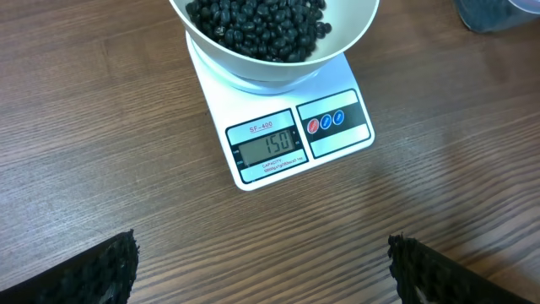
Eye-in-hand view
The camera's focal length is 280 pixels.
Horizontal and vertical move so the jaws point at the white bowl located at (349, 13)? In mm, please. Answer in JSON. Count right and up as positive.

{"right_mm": 70, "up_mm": 76}

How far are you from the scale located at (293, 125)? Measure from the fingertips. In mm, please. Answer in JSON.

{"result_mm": 183}

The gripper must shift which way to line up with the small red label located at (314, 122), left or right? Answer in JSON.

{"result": "right"}

